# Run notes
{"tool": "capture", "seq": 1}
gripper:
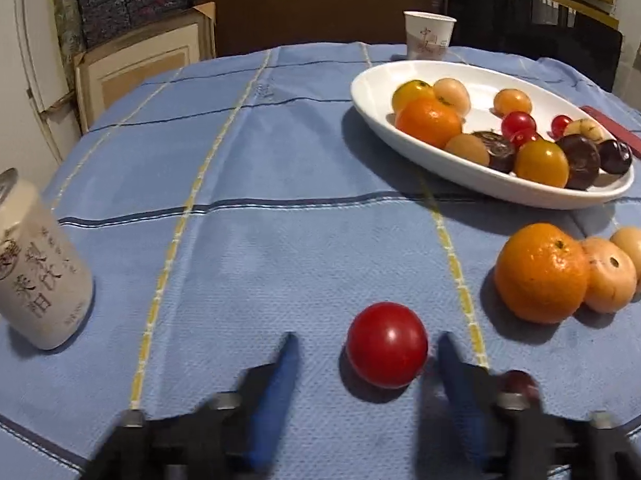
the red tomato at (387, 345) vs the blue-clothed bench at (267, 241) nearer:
the red tomato
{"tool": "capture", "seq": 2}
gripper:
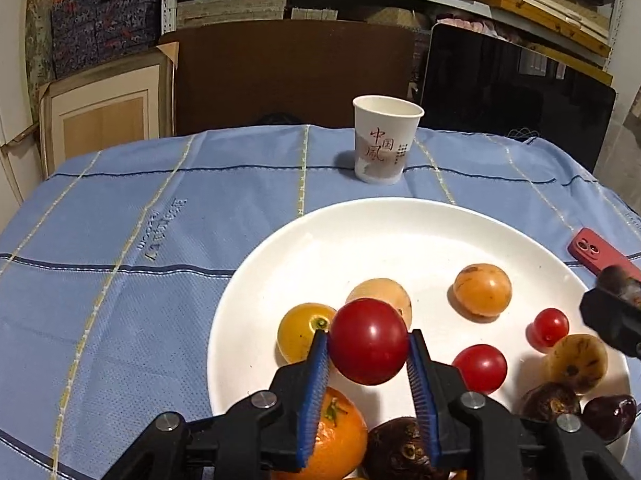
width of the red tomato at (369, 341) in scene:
29 mm
